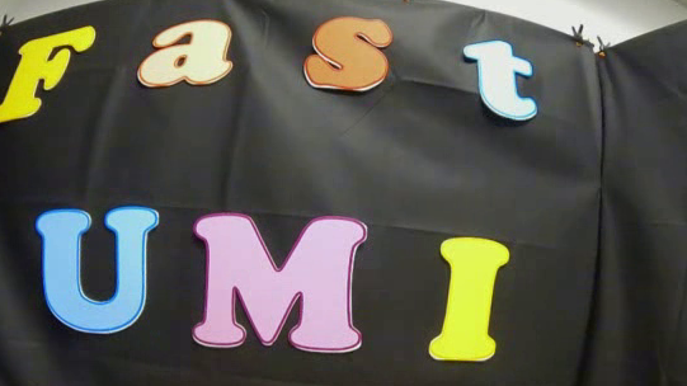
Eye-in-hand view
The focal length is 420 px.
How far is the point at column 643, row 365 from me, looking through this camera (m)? The depth of the point at column 643, row 365 is 0.647 meters.
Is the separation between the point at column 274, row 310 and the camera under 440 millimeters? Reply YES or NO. NO.
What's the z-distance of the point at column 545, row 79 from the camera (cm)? The camera is separated from the point at column 545, row 79 by 100.0 centimeters.
